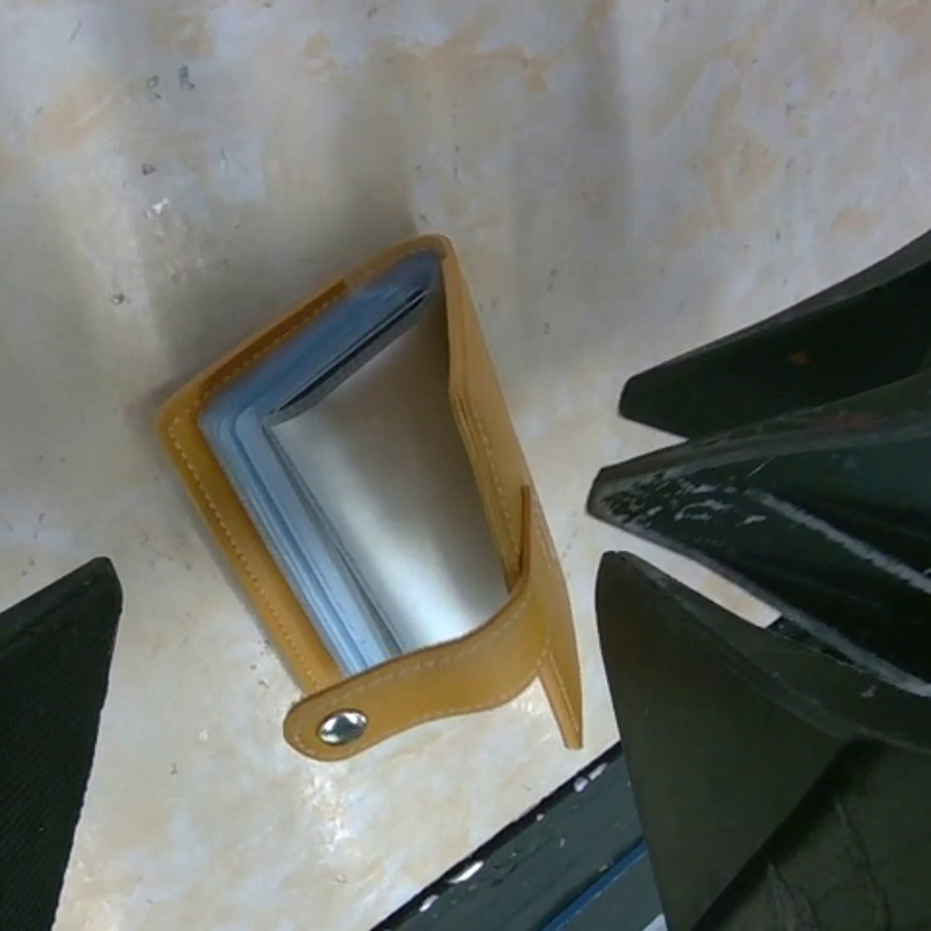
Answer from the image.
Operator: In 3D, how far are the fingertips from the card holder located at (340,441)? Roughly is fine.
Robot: 4 centimeters
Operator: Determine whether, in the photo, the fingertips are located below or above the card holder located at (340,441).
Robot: below
